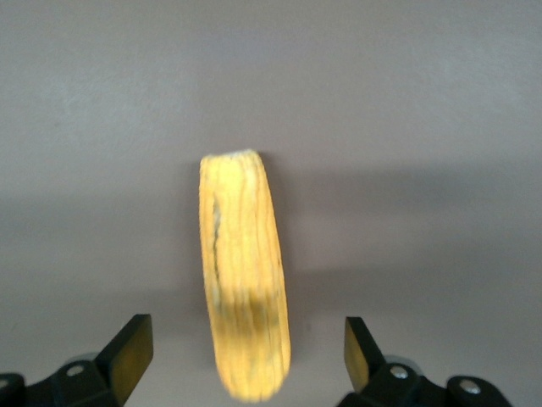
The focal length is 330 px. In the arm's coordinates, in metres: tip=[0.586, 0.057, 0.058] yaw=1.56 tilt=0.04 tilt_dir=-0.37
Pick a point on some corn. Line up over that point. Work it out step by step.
Corn: at (243, 275)
Going straight down, the gripper lands at: (254, 301)
Offset right in the image ≈ -0.005 m
Offset up in the image ≈ 0.016 m
Image right, in the arm's axes = (cos(yaw), sin(yaw)) = (cos(1.56), sin(1.56)) = (0.011, 1.000)
Image up, in the arm's axes = (-sin(yaw), cos(yaw)) = (-1.000, 0.011)
Move = offset right × image right + offset up × image up = -0.005 × (0.011, 1.000) + 0.016 × (-1.000, 0.011) = (-0.016, -0.005) m
Target = tip + move = (0.586, 0.057) + (-0.016, -0.005) = (0.570, 0.052) m
Length of the move = √((-0.016)² + (-0.005)²) = 0.017 m
Lined up already (within 0.02 m)? 0.017 < 0.02, so yes
